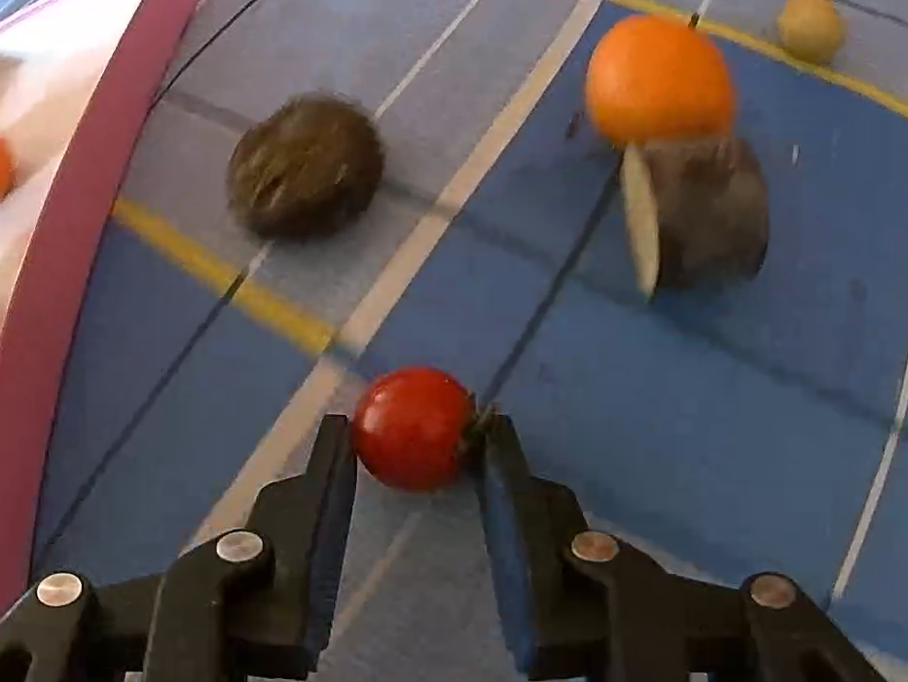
Q: Would tapping the blue checked cloth seen at (866,470) from the left move it closer to the middle of the image?
A: no
Q: Suppose the small tan ball seen at (810,26) slid a tiny bit right within the picture. Would its on-screen distance from the red tomato seen at (414,428) grow?
A: yes
Q: Suppose the image were accidentally flipped horizontally. Would the red tomato seen at (414,428) then show up to the left or right of the small tan ball seen at (810,26)?
A: right
